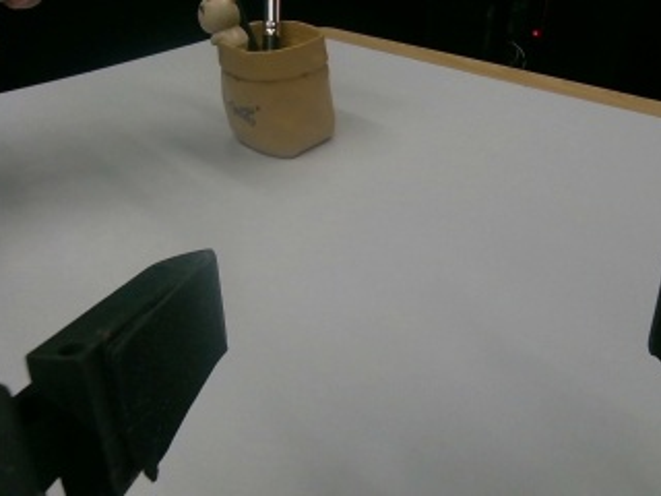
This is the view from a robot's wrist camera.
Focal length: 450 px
Give me the width of the pot, please. Measure in centimetres. Answer: 7.5
